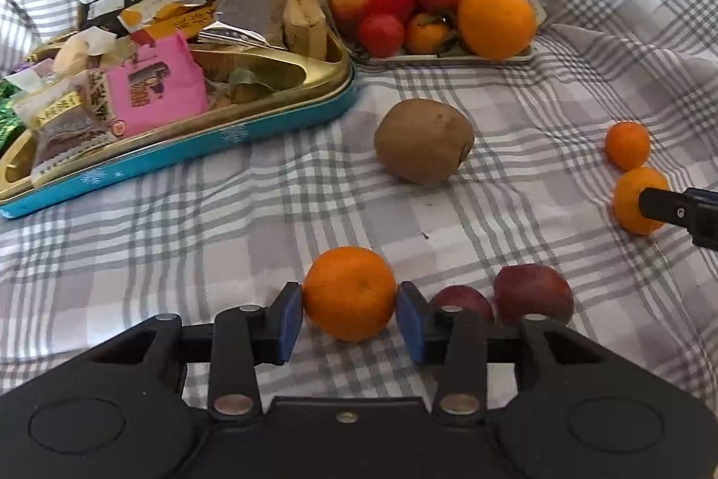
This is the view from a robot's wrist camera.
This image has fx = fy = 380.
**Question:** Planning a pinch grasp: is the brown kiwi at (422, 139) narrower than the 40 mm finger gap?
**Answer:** no

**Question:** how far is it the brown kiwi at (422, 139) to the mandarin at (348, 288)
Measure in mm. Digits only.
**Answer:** 98

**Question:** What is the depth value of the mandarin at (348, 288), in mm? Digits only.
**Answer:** 141

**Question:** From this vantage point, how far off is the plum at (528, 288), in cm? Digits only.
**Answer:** 15.7

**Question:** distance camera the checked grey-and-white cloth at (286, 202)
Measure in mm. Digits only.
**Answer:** 215

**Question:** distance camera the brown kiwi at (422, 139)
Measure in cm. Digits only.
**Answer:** 20.2

